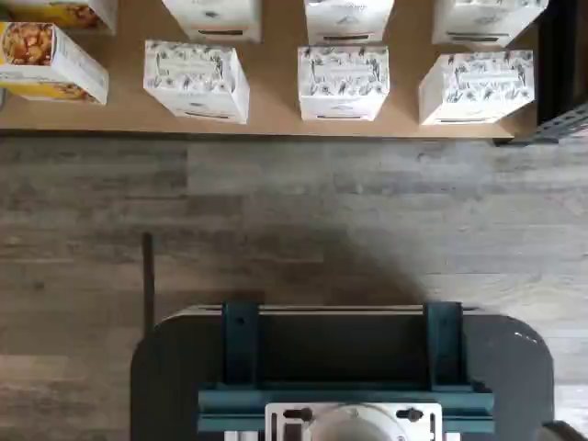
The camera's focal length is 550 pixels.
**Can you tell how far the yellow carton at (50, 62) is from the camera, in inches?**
Estimated at 29.3 inches.

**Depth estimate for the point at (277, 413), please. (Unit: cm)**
Estimated at 58.3 centimeters.

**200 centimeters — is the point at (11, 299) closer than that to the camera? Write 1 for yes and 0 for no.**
1

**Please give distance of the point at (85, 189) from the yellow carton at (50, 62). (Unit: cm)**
About 31.8 centimeters, straight-line.

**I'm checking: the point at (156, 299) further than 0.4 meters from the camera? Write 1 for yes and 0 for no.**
1

